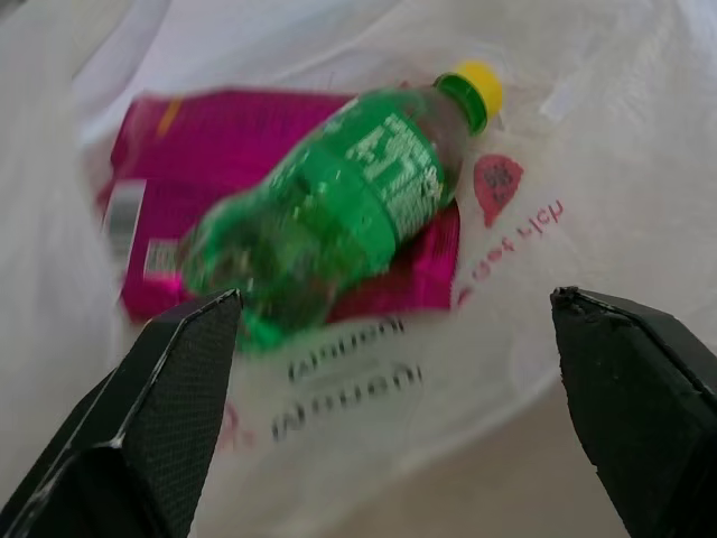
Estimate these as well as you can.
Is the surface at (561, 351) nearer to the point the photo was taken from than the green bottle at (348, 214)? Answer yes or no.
yes

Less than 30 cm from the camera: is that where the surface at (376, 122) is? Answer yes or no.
yes

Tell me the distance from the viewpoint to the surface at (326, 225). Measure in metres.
around 0.144 m

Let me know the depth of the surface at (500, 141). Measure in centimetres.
around 19.8 cm

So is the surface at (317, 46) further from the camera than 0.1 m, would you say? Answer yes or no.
yes

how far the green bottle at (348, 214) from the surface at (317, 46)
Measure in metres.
around 0.152 m

